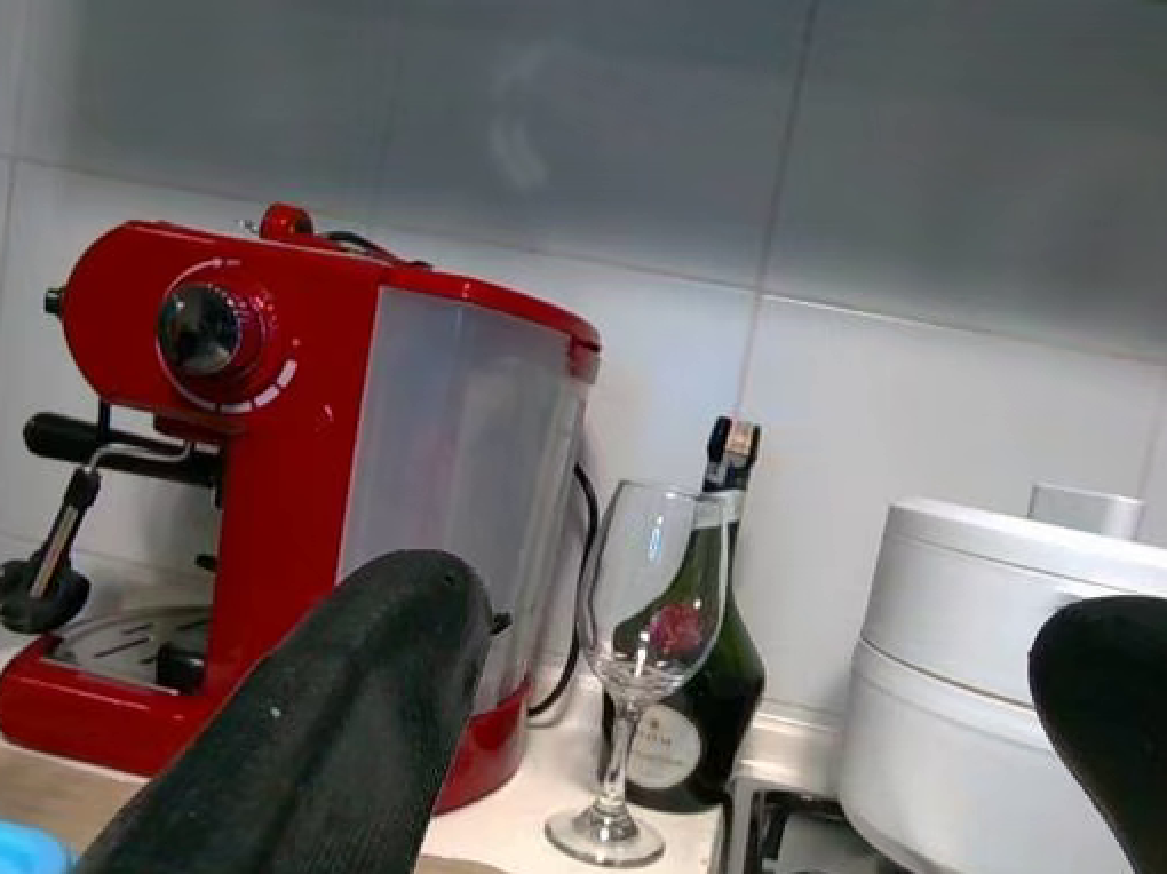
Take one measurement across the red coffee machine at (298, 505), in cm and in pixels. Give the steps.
Physical span ≈ 25.5 cm
Endpoints: (79, 464), (555, 555)
Span in the image = √((555 - 79)² + (555 - 464)²) = 485 px
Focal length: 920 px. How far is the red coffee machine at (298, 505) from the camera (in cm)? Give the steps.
Distance = focal length × physical span / span in the image = 920 × 25.5 / 485 = 48.4 cm
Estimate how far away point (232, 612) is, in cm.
45.5
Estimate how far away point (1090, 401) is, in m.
0.623
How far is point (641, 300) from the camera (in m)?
0.645
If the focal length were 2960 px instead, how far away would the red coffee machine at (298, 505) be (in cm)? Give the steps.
Distance = focal length × physical span / span in the image = 2960 × 25.5 / 485 = 155.6 cm
